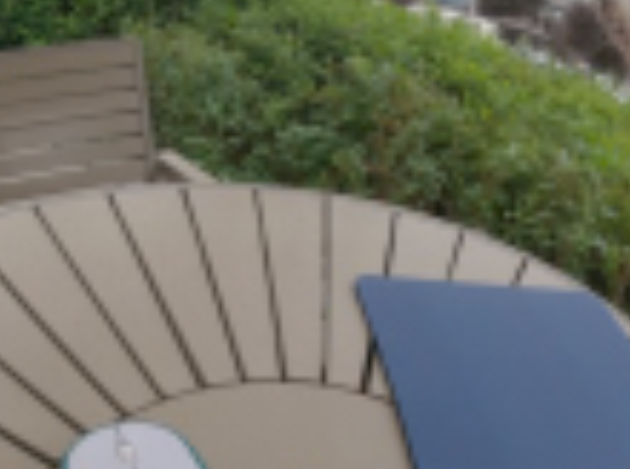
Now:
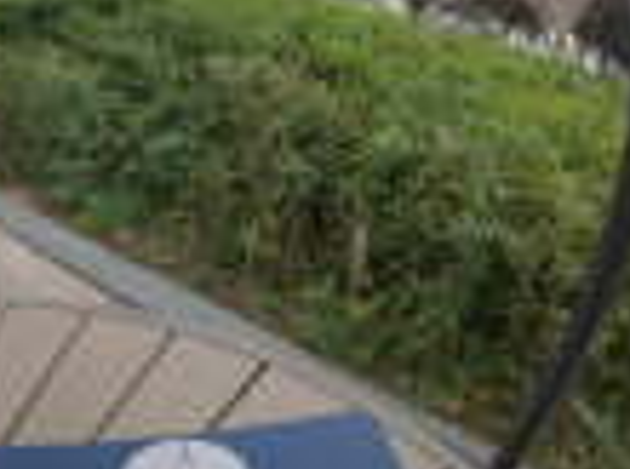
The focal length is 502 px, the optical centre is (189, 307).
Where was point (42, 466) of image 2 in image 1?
[424, 286]
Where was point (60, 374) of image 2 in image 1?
[397, 240]
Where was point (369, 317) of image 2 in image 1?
hidden
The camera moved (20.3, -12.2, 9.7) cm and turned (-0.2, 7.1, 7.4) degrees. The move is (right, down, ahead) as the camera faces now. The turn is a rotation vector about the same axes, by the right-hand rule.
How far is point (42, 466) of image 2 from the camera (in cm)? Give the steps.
Same point in image 1: (424, 286)
Lens distortion: too large to triangulate
Depth ≈ 25.7 cm
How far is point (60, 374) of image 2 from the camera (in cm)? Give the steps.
Same point in image 1: (397, 240)
Lens distortion: too large to triangulate
Depth ≈ 32.2 cm
